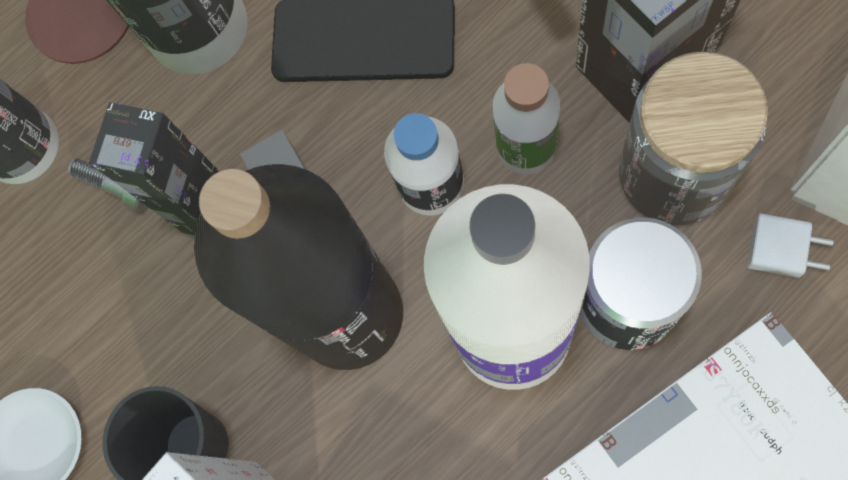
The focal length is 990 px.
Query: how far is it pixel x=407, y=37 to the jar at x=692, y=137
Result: 276mm
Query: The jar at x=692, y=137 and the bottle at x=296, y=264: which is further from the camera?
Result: the jar
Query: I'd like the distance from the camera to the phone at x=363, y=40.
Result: 812mm
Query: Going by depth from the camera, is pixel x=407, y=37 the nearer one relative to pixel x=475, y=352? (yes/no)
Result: no
